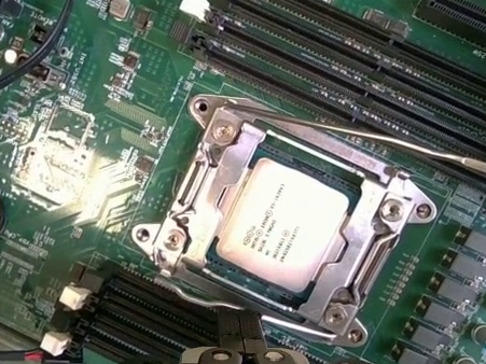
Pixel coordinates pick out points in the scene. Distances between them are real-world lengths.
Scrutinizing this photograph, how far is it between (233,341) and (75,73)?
0.116m

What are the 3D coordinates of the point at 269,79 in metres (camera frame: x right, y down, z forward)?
(0.009, -0.038, 0.161)

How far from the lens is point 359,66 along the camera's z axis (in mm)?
160

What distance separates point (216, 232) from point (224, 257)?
0.034 ft

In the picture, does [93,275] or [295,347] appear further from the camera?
[295,347]

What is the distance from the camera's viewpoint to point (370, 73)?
160mm

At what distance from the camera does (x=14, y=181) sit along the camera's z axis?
166 millimetres

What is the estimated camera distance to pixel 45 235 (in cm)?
16.8

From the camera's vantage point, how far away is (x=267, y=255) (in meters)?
0.161

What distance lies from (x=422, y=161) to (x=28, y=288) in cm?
16.5

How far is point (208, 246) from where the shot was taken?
0.161m

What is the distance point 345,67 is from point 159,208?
0.089 m

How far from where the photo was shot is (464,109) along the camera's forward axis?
0.162 m

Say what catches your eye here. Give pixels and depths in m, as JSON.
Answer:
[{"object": "cpu", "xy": [283, 239], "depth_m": 0.160}]

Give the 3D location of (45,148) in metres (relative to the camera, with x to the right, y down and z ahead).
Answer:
(-0.080, -0.013, 0.165)

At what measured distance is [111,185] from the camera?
16.6cm
